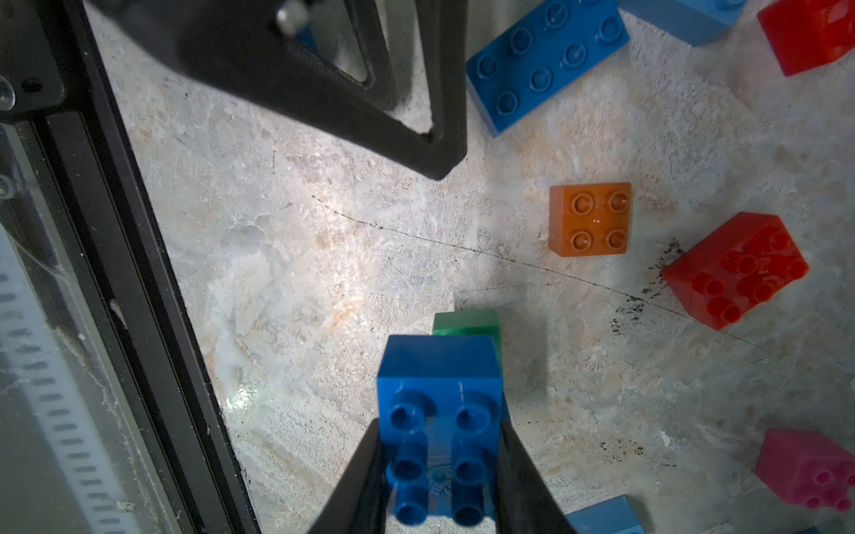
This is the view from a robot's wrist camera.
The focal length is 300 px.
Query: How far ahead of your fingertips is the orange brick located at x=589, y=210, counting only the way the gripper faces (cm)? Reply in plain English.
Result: Along the tool axis, the orange brick located at x=589, y=210 sits beyond the tool tip by 7.3 cm.
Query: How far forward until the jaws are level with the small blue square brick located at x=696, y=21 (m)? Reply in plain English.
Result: Looking down the gripper's axis, the fingertips are behind the small blue square brick located at x=696, y=21 by 0.096 m.
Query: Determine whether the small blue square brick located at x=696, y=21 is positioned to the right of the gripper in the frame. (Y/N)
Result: Y.
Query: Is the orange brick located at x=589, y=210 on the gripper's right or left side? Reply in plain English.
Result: The lateral correction needed for the orange brick located at x=589, y=210 is to the right.
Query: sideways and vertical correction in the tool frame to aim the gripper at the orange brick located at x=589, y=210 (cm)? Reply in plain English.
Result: The in-plane displacement from the gripper axis to the orange brick located at x=589, y=210 amounts to 7.1 cm right and 4.7 cm up.
